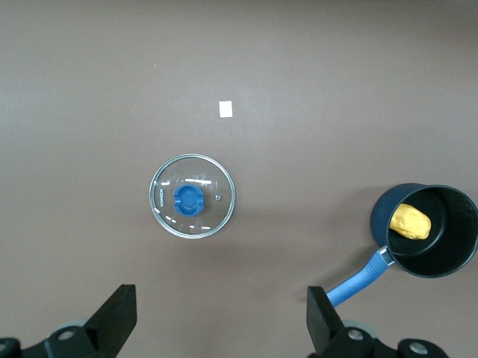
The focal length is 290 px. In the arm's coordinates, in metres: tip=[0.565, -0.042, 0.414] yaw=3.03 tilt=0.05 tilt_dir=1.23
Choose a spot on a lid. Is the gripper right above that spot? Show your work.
Lid: at (193, 196)
Where the gripper would land: (238, 184)
Gap right in the picture ≈ -0.082 m
Gap up in the picture ≈ -0.012 m
Picture right, in the arm's axes = (cos(yaw), sin(yaw)) = (cos(3.03), sin(3.03)) = (-0.994, 0.111)
Picture up, in the arm's axes = (-sin(yaw), cos(yaw)) = (-0.111, -0.994)
Move = gap right × picture right + gap up × picture up = -0.082 × (-0.994, 0.111) + (-0.012) × (-0.111, -0.994) = (0.083, 0.003) m
Goal = tip + move = (0.565, -0.042) + (0.083, 0.003) = (0.648, -0.039) m
Length of the move = √(0.083² + 0.003²) = 0.083 m
Lined up (within 0.02 m)? 0.083 ≥ 0.02, so no
